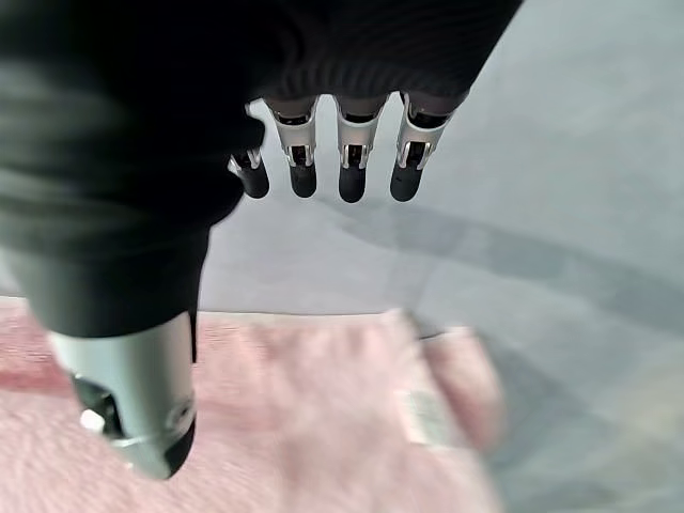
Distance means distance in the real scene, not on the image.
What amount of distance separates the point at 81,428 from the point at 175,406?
0.552 feet

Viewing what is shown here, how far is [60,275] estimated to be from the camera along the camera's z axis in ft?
0.198

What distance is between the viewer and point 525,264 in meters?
0.261

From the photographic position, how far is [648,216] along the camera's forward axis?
0.263m

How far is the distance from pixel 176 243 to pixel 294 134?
92 millimetres

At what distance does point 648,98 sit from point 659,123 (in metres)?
0.023

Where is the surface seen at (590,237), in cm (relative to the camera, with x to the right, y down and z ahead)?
(20.3, -2.7, 26.0)

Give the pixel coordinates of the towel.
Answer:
(310, 426)

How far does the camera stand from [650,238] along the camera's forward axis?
26.9 cm

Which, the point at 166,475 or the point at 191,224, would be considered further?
the point at 166,475

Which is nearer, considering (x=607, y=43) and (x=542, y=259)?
(x=607, y=43)

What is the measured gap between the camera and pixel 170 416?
79 mm

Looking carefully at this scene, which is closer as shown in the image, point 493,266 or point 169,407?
point 169,407

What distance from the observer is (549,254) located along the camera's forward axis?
26.0 centimetres

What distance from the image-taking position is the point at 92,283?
0.200ft

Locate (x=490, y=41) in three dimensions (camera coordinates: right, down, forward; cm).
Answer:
(3.8, -5.3, 7.7)

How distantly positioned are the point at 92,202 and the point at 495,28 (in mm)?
88

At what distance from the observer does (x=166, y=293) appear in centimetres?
6.6
